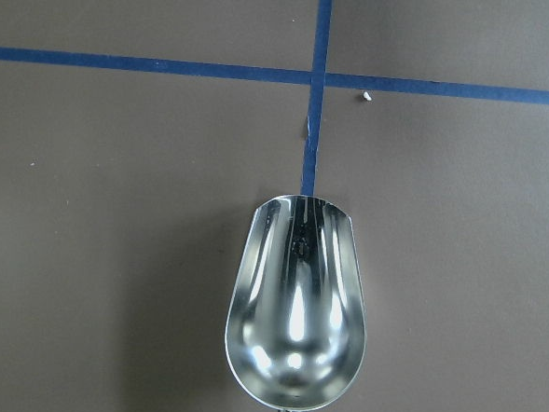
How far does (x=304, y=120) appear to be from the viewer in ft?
1.075

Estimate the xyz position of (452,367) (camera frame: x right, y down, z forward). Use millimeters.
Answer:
(139, 126, 334)

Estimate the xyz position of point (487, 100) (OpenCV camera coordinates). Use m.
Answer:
(0.160, -0.080, 0.322)

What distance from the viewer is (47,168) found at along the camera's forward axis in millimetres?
336

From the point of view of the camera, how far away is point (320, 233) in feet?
1.047

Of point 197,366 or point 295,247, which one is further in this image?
point 197,366

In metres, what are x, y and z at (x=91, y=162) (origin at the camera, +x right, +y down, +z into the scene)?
(-0.141, -0.034, 0.335)

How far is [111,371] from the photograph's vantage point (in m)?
0.343

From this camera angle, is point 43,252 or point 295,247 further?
point 43,252

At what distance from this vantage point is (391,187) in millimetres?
328

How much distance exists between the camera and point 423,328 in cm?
33.3

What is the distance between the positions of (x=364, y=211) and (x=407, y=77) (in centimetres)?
10.5

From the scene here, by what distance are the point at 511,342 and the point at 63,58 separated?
40.9 cm

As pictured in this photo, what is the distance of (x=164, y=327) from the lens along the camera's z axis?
1.114ft

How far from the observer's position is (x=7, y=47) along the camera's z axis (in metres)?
0.333

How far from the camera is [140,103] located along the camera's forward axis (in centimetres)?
33.1

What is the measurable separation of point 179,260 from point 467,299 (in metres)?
0.225

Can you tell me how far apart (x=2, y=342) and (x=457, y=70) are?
1.354ft

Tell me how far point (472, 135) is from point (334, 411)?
239 millimetres

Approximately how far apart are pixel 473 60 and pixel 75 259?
34.1 centimetres
